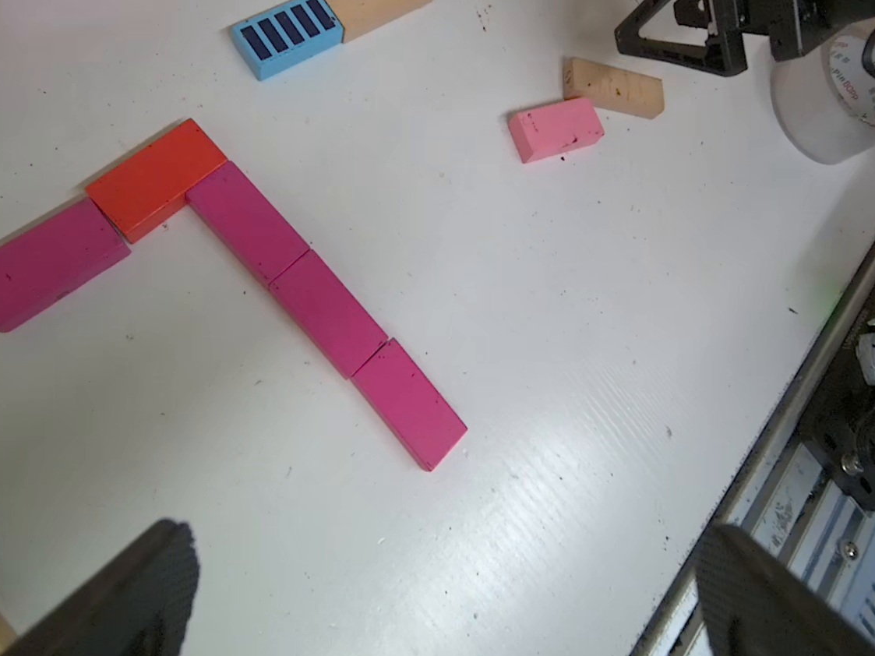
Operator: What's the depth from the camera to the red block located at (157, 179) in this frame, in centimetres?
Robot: 25.5 centimetres
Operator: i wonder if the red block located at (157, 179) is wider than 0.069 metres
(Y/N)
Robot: N
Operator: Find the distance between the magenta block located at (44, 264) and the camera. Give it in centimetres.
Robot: 23.2 centimetres
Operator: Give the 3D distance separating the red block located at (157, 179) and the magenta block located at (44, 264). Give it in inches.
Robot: 2.3 inches
